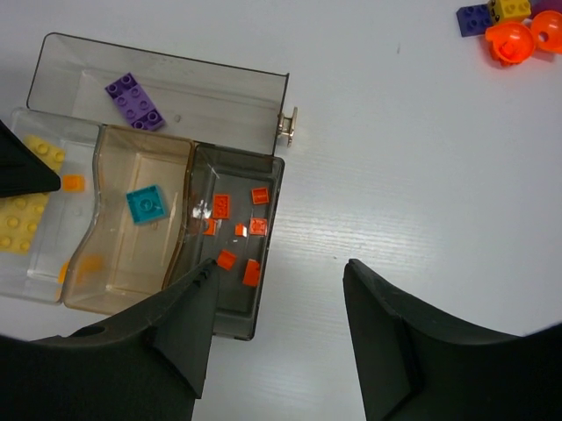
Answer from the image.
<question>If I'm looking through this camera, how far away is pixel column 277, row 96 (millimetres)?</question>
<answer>375</answer>
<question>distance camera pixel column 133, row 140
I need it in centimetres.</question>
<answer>32.5</answer>
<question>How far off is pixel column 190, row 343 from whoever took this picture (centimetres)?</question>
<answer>10.1</answer>
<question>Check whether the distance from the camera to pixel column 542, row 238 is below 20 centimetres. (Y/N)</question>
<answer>N</answer>
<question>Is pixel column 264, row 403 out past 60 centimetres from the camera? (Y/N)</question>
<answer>N</answer>
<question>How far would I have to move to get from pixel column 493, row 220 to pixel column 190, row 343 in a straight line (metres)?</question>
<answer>0.375</answer>
